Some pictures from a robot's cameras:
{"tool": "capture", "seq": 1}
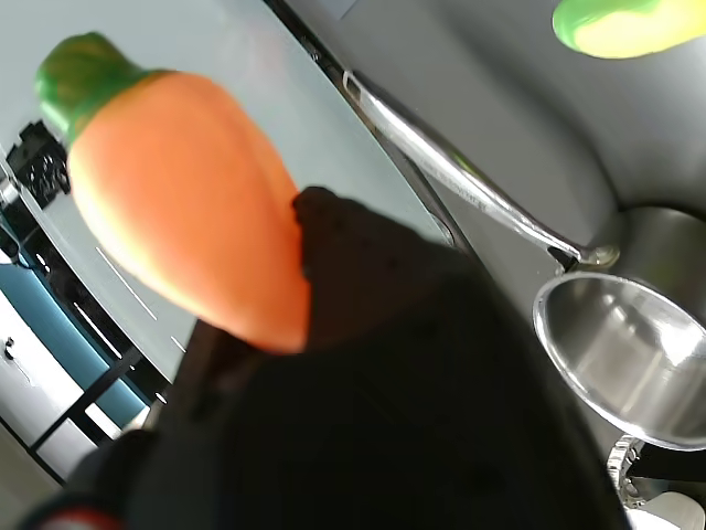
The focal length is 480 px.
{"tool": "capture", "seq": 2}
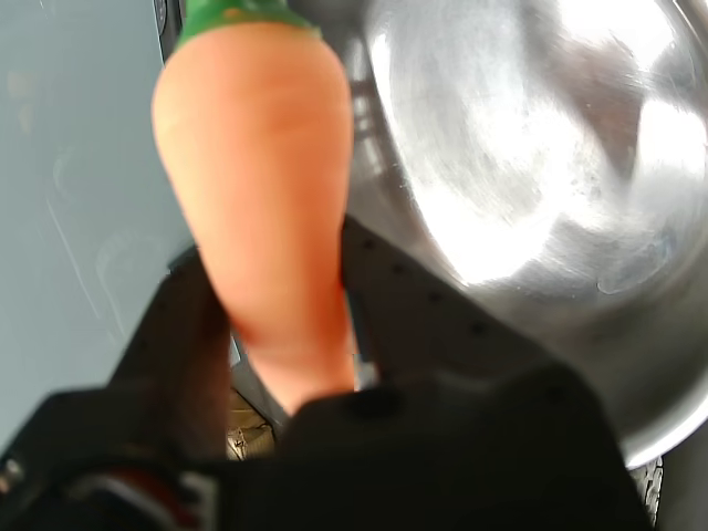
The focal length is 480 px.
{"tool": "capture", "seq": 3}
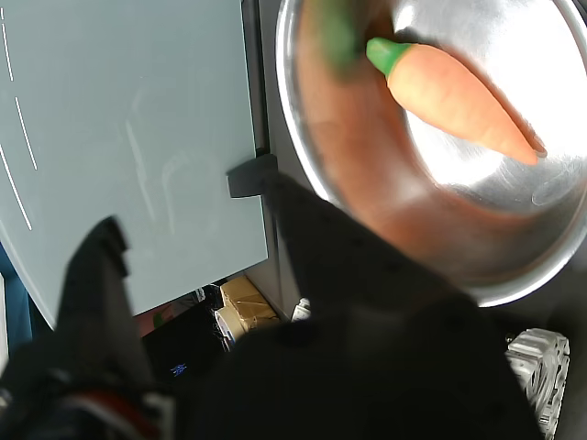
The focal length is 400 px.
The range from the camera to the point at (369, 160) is 0.28 m.
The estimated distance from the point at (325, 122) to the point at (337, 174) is 0.04 m.
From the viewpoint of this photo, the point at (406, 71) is 0.23 m away.
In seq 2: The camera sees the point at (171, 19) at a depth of 0.34 m.
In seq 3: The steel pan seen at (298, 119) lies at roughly 0.27 m from the camera.
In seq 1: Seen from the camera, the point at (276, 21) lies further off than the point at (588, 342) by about 0.12 m.
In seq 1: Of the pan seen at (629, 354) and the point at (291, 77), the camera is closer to the pan seen at (629, 354).
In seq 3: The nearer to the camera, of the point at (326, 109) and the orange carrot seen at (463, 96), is the orange carrot seen at (463, 96).
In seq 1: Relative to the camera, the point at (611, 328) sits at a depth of 0.40 m.
